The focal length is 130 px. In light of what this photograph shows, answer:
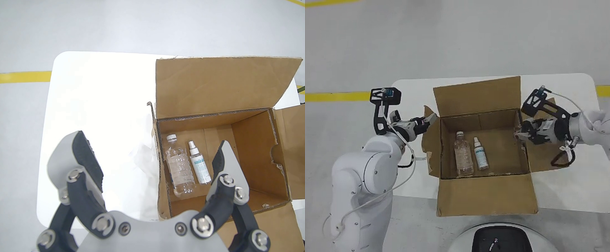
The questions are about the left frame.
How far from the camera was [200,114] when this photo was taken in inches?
12.07

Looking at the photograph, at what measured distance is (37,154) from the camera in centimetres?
96.6

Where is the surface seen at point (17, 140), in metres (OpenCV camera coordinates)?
(-1.045, 0.110, 0.973)

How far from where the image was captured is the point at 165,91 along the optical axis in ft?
0.821

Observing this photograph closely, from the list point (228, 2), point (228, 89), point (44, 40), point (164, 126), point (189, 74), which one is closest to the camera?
point (189, 74)

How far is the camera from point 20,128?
3.270 ft

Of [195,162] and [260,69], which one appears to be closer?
[260,69]

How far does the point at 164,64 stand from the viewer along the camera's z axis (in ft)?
0.705

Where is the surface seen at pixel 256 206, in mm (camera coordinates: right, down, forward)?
(243, 187, 281)

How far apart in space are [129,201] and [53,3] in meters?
1.951

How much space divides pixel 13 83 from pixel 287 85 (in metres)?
1.707

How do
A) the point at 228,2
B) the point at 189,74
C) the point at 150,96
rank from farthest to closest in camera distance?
the point at 228,2 > the point at 150,96 > the point at 189,74

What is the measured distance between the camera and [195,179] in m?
0.414

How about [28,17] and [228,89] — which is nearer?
[228,89]

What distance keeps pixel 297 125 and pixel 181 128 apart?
284 mm

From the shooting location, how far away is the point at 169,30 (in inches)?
52.32

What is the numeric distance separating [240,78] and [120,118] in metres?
0.347

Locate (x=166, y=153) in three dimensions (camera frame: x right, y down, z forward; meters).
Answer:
(0.042, 0.082, 0.394)

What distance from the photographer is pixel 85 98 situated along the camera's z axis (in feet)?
1.506

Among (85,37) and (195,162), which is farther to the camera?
(85,37)

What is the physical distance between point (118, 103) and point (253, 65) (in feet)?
1.239

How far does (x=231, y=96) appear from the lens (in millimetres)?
284

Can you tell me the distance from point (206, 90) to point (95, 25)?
147.8cm
